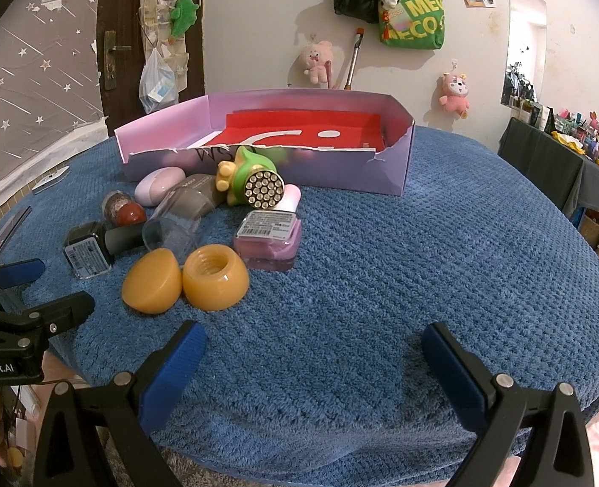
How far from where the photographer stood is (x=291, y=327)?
0.117 metres

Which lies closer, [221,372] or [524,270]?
[221,372]

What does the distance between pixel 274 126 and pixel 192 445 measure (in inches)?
16.80

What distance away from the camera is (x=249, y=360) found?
10.3cm

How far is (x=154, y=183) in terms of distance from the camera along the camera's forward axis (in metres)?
0.204

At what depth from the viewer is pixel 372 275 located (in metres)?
0.141

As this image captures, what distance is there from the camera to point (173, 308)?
0.125m

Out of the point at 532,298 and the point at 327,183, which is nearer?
the point at 532,298

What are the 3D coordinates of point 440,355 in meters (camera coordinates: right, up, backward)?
(0.055, -0.044, -0.085)

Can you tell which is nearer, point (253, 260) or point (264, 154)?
point (253, 260)

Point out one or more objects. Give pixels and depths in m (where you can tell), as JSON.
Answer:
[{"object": "dark cluttered side table", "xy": [589, 164]}, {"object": "pale pink case", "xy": [159, 186], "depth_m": 0.203}, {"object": "pink bottle", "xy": [271, 241], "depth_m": 0.138}, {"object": "dark nail polish bottle", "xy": [89, 249]}, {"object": "brown-red ball", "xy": [131, 213], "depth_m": 0.170}, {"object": "clear cup", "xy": [174, 228]}]

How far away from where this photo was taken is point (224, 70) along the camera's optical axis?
1.255m

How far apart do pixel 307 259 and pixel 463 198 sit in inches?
6.89

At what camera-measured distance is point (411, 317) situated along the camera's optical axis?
117mm

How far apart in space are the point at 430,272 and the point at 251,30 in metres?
1.573

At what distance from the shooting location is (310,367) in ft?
0.329

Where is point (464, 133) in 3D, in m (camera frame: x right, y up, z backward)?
(0.947, 0.650, -1.194)

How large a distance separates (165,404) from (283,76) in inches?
60.46
